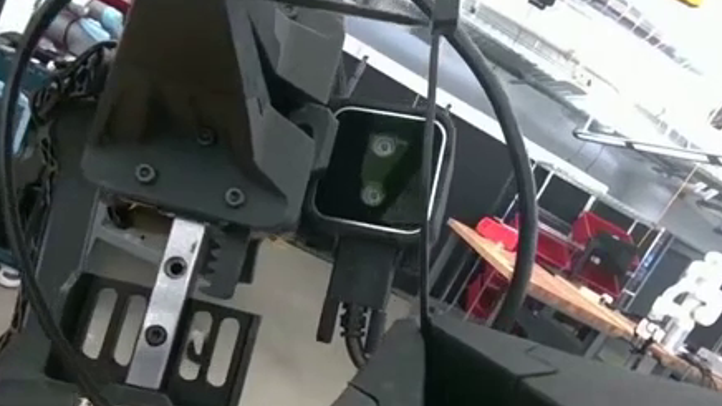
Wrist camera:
Which one is more distant from the lens: the spot at pixel (75, 183) or the spot at pixel (592, 60)?
the spot at pixel (592, 60)

Which one is more distant from the lens: the spot at pixel (100, 20) or the spot at pixel (697, 45)?
the spot at pixel (697, 45)

depth of the spot at pixel (388, 43)
Round it.
462 centimeters

what is distance of the spot at pixel (706, 207) to the camera
Round it.
468 centimeters

